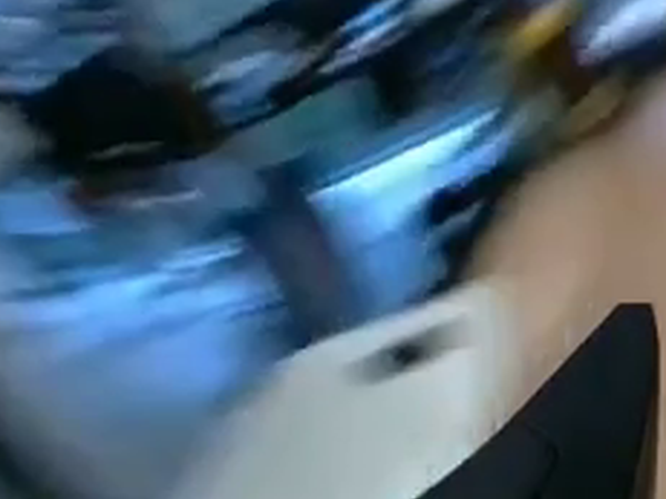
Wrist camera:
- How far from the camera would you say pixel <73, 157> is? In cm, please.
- The distance between the lens and pixel <73, 157> is 299 cm.
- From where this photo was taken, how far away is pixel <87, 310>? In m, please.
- The depth of pixel <87, 310> is 3.79 m.
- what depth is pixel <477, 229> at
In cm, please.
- In this image, the depth of pixel <477, 229> is roughly 72 cm.
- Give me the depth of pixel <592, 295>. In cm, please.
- From where the picture was taken, pixel <592, 295> is about 54 cm away.
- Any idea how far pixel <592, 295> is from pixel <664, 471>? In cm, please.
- A string stretched from pixel <592, 295> to pixel <664, 471> would measure 17 cm.
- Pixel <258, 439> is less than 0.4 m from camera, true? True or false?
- False.
